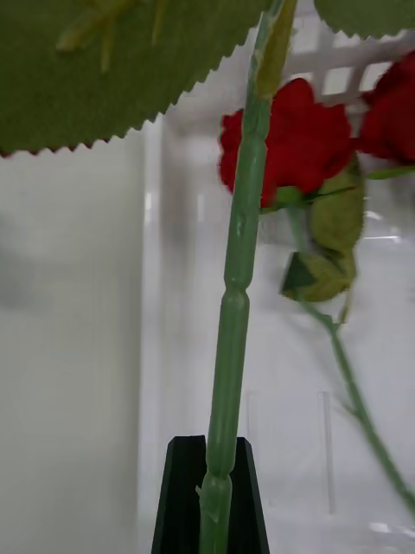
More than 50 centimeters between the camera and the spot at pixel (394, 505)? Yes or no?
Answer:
No.
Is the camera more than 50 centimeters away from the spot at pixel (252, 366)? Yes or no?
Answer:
No.
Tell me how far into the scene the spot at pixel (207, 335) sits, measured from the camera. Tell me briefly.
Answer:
Close to 24.7 centimeters.
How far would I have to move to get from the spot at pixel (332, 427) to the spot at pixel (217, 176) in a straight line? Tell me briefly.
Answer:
I get 19.7 centimeters.
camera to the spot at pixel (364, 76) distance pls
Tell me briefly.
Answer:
The spot at pixel (364, 76) sits about 22.6 centimeters away.
